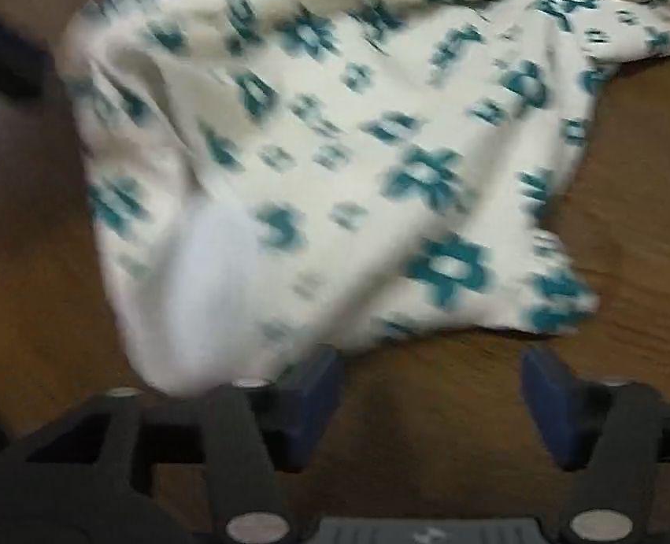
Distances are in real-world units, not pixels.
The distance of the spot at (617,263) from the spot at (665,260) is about 3 cm.
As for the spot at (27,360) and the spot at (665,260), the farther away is the spot at (665,260).
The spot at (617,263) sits 27 cm from the camera.
